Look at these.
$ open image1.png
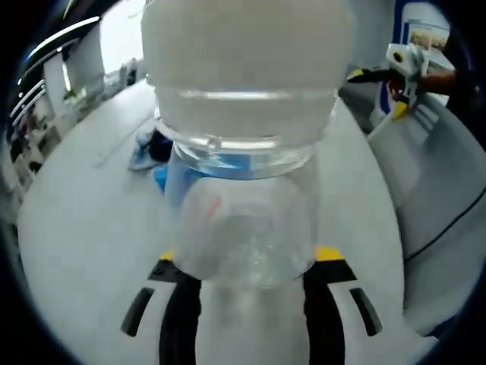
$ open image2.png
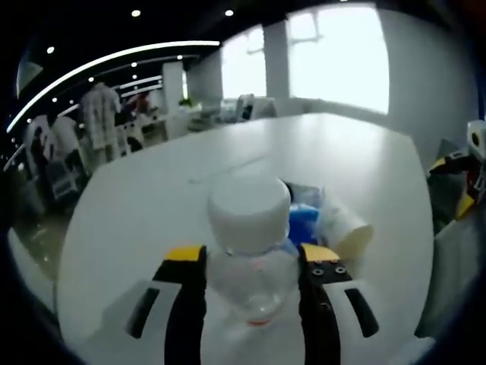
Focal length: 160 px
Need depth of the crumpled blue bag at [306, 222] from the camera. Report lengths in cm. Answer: approx. 22.0 centimeters
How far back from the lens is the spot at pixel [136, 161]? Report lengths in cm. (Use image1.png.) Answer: approx. 21.5 centimeters
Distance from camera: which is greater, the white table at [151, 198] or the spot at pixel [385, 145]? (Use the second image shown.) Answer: the spot at pixel [385, 145]
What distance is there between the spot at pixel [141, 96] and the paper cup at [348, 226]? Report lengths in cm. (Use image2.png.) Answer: approx. 610.1 centimeters
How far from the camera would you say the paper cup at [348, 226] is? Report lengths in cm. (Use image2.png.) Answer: approx. 17.5 centimeters
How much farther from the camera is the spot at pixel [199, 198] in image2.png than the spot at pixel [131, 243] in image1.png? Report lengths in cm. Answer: 20.9 centimeters
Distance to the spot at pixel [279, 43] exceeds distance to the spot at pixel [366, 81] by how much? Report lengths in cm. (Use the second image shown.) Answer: approx. 71.1 centimeters
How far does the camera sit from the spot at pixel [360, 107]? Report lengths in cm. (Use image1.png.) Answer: approx. 130.8 centimeters
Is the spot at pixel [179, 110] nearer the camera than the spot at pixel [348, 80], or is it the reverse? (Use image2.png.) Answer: the spot at pixel [348, 80]
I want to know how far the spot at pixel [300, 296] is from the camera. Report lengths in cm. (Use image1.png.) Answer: approx. 12.4 centimeters
